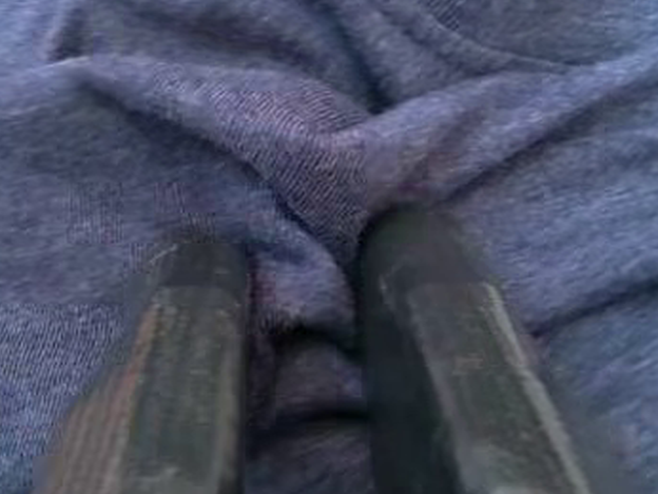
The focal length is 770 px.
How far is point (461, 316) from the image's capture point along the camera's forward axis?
2.84 inches

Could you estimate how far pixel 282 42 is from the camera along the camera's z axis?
0.100 m

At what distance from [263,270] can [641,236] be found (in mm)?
44

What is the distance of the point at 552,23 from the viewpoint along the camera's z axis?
102 mm

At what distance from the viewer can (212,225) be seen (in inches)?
3.66

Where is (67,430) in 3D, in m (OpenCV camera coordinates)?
(-0.021, 0.015, 0.062)

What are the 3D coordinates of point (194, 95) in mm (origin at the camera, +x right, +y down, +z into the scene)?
(-16, -18, 90)

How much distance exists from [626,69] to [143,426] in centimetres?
7.5

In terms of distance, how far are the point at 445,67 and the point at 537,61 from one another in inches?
0.47

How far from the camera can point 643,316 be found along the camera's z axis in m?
0.089

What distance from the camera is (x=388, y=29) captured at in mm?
99

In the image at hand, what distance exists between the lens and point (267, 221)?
9.2cm

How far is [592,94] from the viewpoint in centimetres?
9.9

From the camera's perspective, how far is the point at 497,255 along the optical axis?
9.5 cm

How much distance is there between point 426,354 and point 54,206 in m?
0.051

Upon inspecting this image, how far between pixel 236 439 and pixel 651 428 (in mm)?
42

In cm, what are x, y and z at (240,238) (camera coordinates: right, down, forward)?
(-1.1, -0.1, 9.2)
